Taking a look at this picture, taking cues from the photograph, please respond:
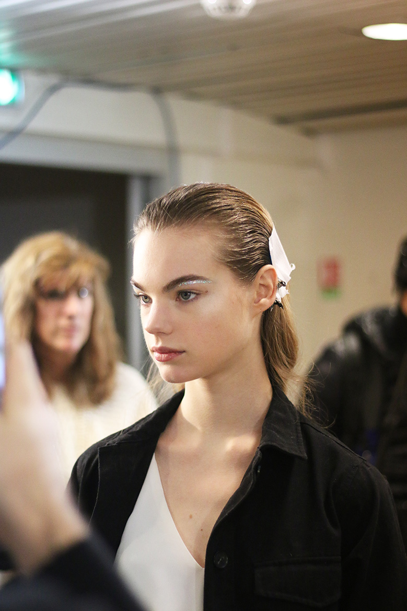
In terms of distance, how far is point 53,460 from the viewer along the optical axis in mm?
517

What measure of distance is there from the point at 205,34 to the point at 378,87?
0.76 meters

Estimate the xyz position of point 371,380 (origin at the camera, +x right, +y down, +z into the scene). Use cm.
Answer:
(56, 25, 235)

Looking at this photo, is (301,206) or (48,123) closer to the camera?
(48,123)

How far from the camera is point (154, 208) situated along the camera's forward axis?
1267 mm

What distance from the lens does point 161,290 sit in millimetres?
1179

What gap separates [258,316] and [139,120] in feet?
6.26

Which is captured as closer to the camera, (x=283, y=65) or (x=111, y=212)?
(x=283, y=65)

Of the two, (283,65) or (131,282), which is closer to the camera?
(131,282)

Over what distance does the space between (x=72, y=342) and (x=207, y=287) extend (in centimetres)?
129

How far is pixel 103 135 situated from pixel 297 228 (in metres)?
1.50

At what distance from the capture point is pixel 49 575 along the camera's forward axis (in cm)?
50

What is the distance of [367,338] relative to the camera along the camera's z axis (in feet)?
7.90

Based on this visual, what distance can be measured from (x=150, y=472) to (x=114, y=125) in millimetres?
1971

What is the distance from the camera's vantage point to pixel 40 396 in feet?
1.72

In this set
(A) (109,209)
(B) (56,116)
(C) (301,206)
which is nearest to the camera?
(B) (56,116)

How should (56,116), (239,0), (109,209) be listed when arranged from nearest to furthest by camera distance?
(239,0) → (56,116) → (109,209)

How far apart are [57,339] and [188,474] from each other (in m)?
1.21

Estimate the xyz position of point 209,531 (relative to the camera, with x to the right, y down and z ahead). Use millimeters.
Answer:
(11, 382, 1186)

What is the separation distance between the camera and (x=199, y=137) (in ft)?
10.5

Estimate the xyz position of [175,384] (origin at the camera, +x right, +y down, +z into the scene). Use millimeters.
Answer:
(-57, 162, 1443)

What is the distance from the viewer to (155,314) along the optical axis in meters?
1.18

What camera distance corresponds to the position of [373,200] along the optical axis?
396 centimetres
